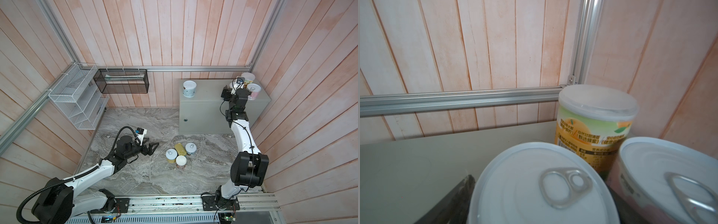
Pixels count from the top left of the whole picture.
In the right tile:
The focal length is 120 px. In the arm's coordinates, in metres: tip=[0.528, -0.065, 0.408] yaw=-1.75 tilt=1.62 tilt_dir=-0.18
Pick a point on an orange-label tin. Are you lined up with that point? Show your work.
Orange-label tin: pixel (596, 116)
Spot straight below the gripper: (528, 217)
Offset right in the image ≈ 0.056 m
Offset up in the image ≈ 0.026 m
Image right, in the arm's axes = (cos(yaw), sin(yaw)) = (cos(-1.75), sin(-1.75)) = (-0.178, -0.984)
Image up, in the arm's axes = (-sin(yaw), cos(yaw)) = (0.984, -0.178)
Move = offset right × image right + offset up × image up = 0.056 × (-0.178, -0.984) + 0.026 × (0.984, -0.178) = (0.016, -0.060) m
Goal = tip + move = (0.528, -0.065) + (0.016, -0.060) = (0.544, -0.125) m
Distance to move = √(0.016² + (-0.060)²) = 0.062 m
Lined up (within 0.02 m)? 0.062 ≥ 0.02, so no
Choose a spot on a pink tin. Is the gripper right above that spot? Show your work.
Pink tin: pixel (670, 174)
Spot straight below the gripper: (528, 217)
Offset right in the image ≈ 0.095 m
Offset up in the image ≈ -0.007 m, ignoring height (the point only appears above the landing spot because of the viewpoint)
Image right, in the arm's axes = (cos(yaw), sin(yaw)) = (cos(-1.75), sin(-1.75)) = (-0.178, -0.984)
Image up, in the arm's axes = (-sin(yaw), cos(yaw)) = (0.984, -0.178)
Move = offset right × image right + offset up × image up = 0.095 × (-0.178, -0.984) + (-0.007) × (0.984, -0.178) = (-0.024, -0.092) m
Goal = tip + move = (0.528, -0.065) + (-0.024, -0.092) = (0.504, -0.157) m
Distance to move = √((-0.024)² + (-0.092)²) = 0.095 m
Lined up (within 0.02 m)? 0.095 ≥ 0.02, so no
